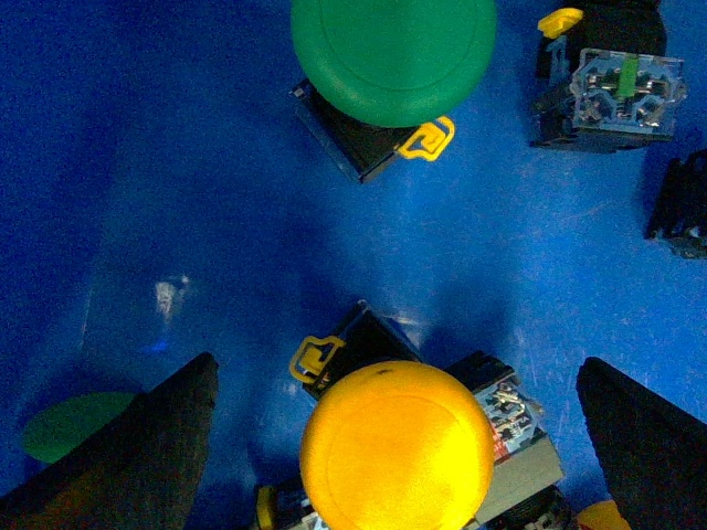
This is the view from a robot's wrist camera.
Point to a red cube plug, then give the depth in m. I can't tell, because I don't see any red cube plug.
